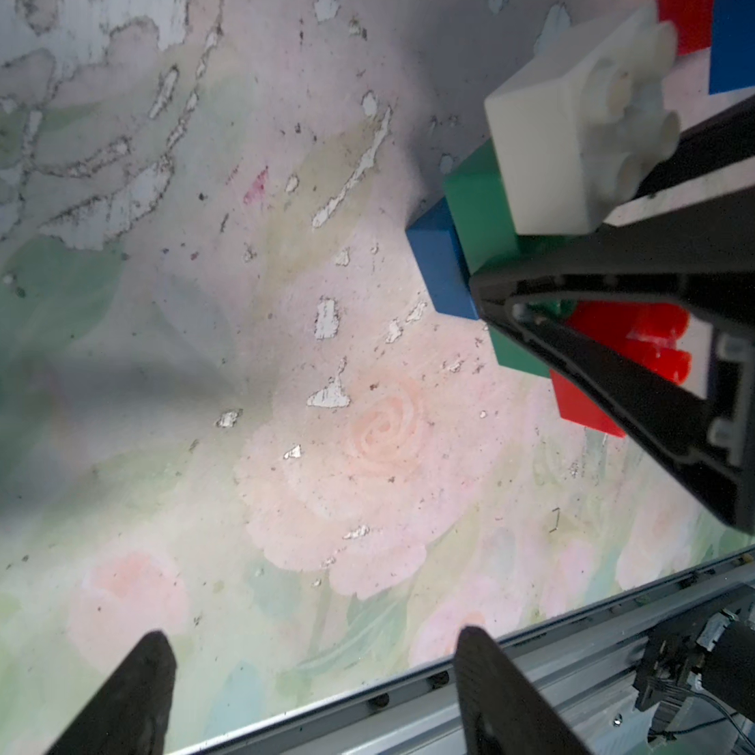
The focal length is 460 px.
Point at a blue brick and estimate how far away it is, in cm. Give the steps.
Position in the image: (434, 244)
Endpoints: (425, 212), (456, 315)
Size in the image = √((456 − 425)² + (315 − 212)²) = 108 px
Actual size ≈ 3.3 cm
Depth = focal length × actual size ÷ size in the image = 460 × 3.3 ÷ 108 = 14.1 cm
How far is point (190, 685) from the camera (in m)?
0.152
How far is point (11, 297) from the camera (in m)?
0.102
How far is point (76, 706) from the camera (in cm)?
13.3
